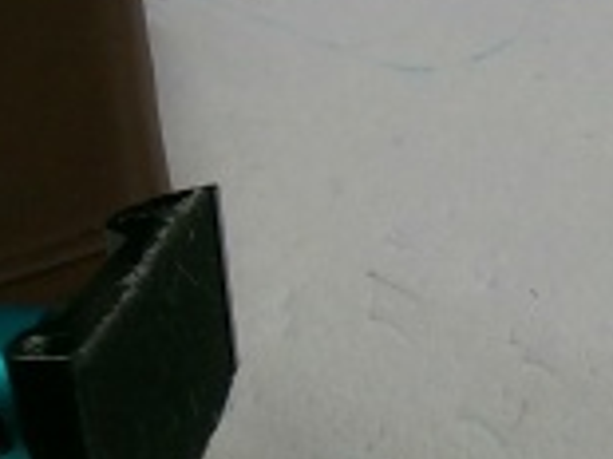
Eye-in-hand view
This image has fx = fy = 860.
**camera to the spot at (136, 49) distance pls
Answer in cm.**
20.3 cm

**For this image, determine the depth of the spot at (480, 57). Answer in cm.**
23.7 cm

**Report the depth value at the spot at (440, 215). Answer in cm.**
20.0 cm

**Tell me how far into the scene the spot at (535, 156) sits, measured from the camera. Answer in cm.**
21.2 cm

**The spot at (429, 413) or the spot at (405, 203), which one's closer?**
The spot at (429, 413)

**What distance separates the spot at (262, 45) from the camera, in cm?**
24.1 cm

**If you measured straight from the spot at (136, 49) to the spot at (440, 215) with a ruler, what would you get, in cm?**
7.8 cm

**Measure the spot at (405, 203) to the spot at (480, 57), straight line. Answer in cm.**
6.0 cm

